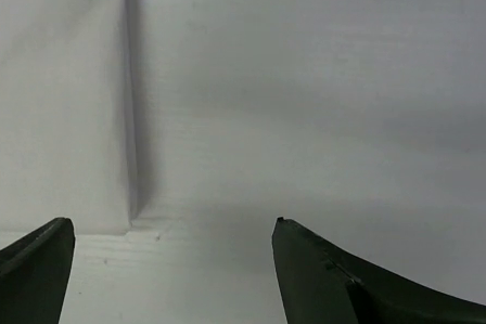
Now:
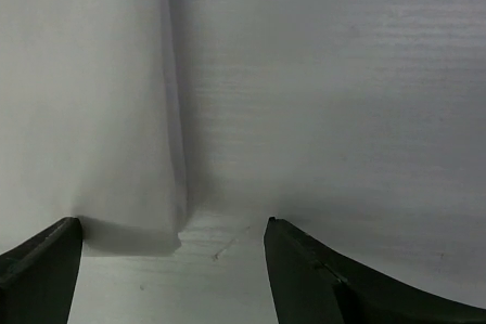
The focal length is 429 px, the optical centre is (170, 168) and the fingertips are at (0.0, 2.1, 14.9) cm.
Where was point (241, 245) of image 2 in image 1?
[178, 229]
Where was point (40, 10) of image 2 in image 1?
[44, 70]
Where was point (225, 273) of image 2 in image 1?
[165, 250]
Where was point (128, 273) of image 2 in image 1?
[94, 251]
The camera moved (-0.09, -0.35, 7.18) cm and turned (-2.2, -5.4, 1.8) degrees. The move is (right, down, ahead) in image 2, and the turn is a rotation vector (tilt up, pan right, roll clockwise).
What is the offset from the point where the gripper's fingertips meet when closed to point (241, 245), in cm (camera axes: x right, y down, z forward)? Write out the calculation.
Match in image 1: (178, 229)
Lens distortion: small
Corrected for the turn = (178, 229) rotated by (2.2, 5.4, -1.8) degrees = (220, 212)
Parallax in y = 212 − 245 = -33 px
Pixels from centre = 212 − 168 = 44 px
Depth = (focal length × move down − pixels from centre × move ahead) / parallax = (429 × (-0.35) − 44 × 7.18) / (-33) = (-150.15 − 315.92) / (-33) = -466.07 / (-33) = 14.1 cm
Right of the camera = (x − centre x) × depth / focal length = (241 − 170) × 14.1 / 429 = 2.3 cm
Down from the camera = (y − centre y) × depth / focal length = (245 − 168) × 14.1 / 429 = 2.5 cm
Offset = (right, down, depth) − fingertips = (2.3, 2.5, 14.1) − (0.0, 2.1, 14.9) = (2.3, 0.4, -0.8) cm
Between the fingers? maybe
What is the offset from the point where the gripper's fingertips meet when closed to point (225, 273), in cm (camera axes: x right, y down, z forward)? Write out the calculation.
Match in image 1: (165, 250)
Lens distortion: small
Corrected for the turn = (165, 250) rotated by (2.2, 5.4, -1.8) degrees = (208, 233)
Parallax in y = 233 − 273 = -40 px
Pixels from centre = 233 − 168 = 65 px
Depth = (focal length × move down − pixels from centre × move ahead) / parallax = (429 × (-0.35) − 65 × 7.18) / (-40) = (-150.15 − 466.7) / (-40) = -616.85 / (-40) = 15.4 cm
Right of the camera = (x − centre x) × depth / focal length = (225 − 170) × 15.4 / 429 = 2.0 cm
Down from the camera = (y − centre y) × depth / focal length = (273 − 168) × 15.4 / 429 = 3.8 cm
Offset = (right, down, depth) − fingertips = (2.0, 3.8, 15.4) − (0.0, 2.1, 14.9) = (2.0, 1.7, 0.5) cm
Between the fingers? maybe
